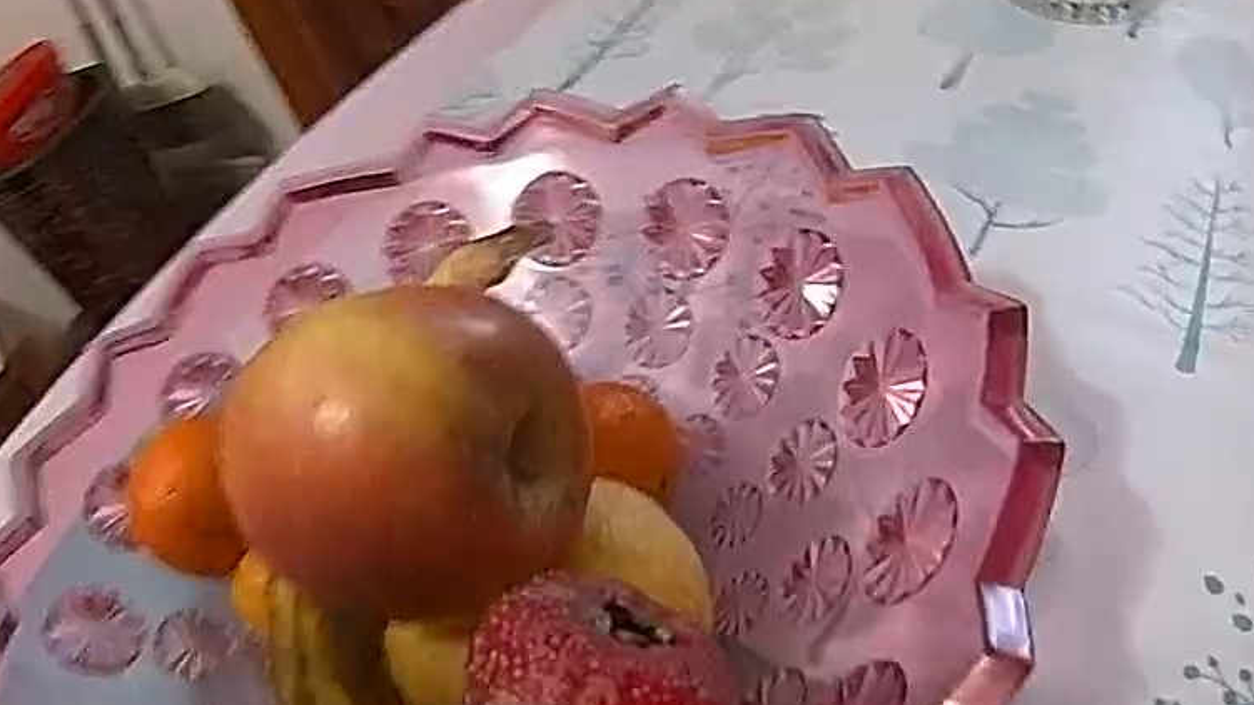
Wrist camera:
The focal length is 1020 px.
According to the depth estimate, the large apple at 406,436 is 16.1 centimetres from the camera.
